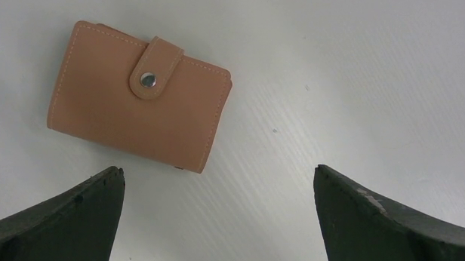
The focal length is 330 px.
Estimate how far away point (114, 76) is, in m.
0.206
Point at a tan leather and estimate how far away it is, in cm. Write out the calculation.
Pixel: (157, 121)
Edge pixels: (60, 70), (219, 117)
Span in the image = √((219 − 60)² + (117 − 70)²) = 166 px
Actual span ≈ 10.4 cm
Distance = focal length × actual span / span in the image = 330 × 10.4 / 166 = 20.7 cm
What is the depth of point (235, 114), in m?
0.248
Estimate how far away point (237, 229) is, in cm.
25.5
